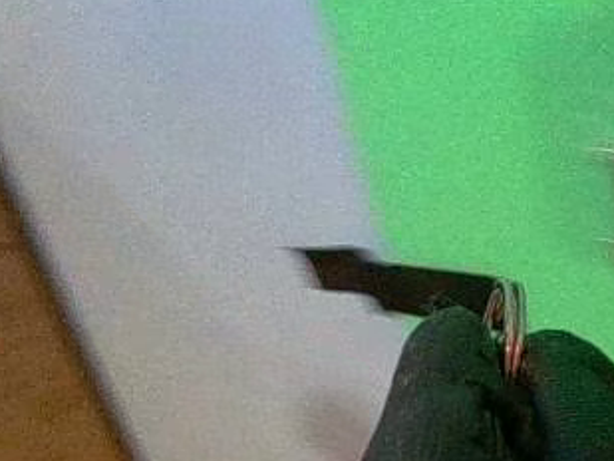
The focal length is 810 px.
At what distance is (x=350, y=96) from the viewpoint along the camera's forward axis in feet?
0.708

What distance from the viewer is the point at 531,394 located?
77 mm

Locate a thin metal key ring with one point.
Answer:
(505, 320)

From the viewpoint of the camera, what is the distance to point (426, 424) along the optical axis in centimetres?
6.7

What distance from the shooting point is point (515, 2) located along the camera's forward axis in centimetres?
14.8

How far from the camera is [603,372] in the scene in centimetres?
8.0

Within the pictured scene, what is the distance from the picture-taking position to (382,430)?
0.071 metres

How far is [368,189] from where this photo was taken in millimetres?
225
